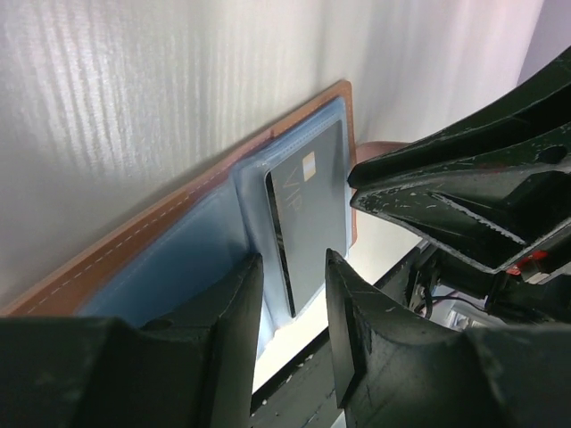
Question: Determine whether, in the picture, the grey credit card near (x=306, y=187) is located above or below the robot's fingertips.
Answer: above

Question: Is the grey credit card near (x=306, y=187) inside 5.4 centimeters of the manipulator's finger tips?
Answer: yep

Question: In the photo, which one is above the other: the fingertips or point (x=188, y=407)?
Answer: the fingertips

